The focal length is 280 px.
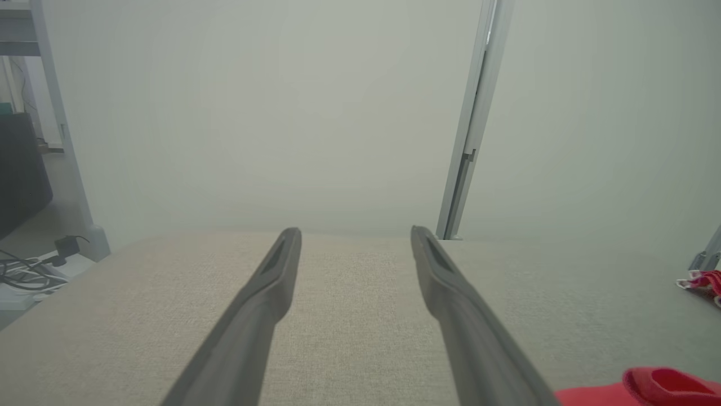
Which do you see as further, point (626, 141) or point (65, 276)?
point (65, 276)

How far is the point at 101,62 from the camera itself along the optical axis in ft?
1.907

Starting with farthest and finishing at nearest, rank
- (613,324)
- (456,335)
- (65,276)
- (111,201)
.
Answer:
(65,276) → (111,201) → (613,324) → (456,335)

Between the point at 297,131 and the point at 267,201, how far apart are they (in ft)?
0.665

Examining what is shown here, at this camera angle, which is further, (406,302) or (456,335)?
(406,302)

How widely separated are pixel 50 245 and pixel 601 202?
1.948 m

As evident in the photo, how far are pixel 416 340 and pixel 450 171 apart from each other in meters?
0.574

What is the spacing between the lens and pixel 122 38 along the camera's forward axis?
56.9cm

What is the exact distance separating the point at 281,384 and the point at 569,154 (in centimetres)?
89.0

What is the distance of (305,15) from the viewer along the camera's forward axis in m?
0.590

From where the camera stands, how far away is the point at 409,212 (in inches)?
31.07

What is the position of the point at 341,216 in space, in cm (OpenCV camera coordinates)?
(-5.1, 0.4, 77.6)

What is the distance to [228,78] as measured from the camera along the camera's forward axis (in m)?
0.623

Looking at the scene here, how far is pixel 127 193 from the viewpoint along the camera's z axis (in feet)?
2.295

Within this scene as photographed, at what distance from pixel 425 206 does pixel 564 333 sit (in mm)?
517

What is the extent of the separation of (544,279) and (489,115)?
1.552 ft

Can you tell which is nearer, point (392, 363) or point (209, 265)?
point (392, 363)

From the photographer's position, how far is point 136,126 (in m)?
0.640

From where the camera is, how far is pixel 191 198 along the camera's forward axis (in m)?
0.719

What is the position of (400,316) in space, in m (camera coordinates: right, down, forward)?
(0.045, 0.112, 0.303)

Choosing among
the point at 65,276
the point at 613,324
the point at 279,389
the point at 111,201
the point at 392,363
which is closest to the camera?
the point at 279,389

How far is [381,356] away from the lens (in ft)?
0.838

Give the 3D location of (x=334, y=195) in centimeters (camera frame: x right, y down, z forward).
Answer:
(-6.7, -5.2, 75.1)
